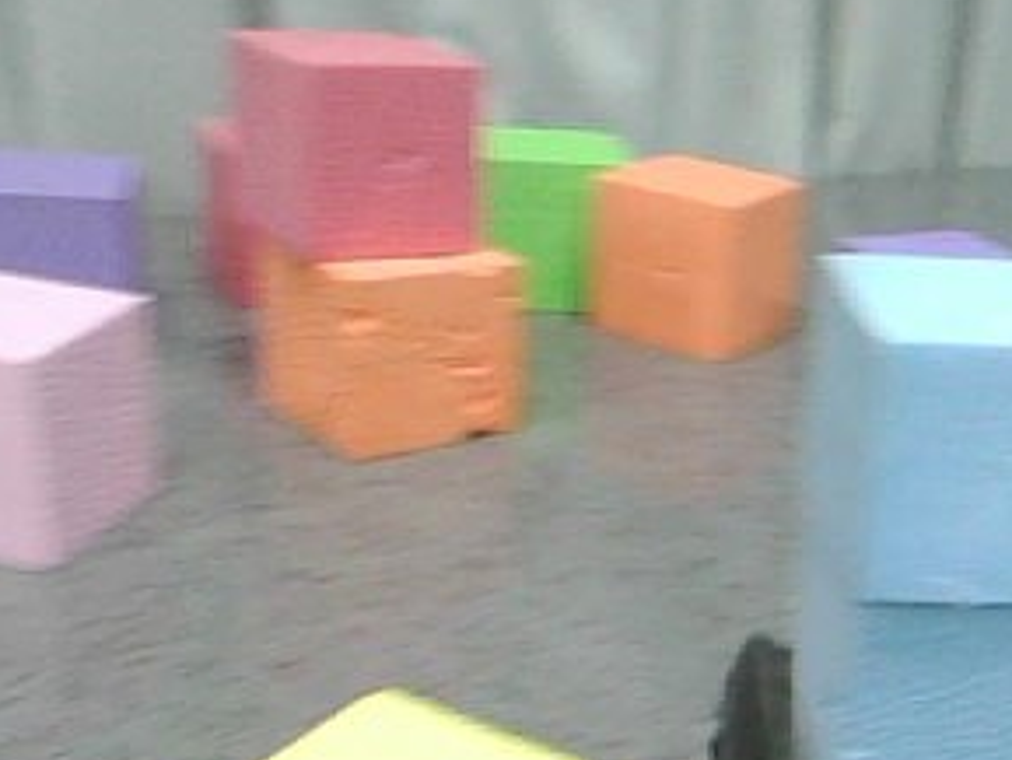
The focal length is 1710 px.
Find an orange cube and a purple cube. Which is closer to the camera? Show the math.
Orange cube: pixel (698, 239), depth ≈ 64.9 cm
Purple cube: pixel (12, 211), depth ≈ 56.7 cm
Comparison: 56.7 < 64.9
Answer: purple cube
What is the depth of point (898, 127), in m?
1.003
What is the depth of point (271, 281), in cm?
55.6
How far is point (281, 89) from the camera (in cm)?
51.8
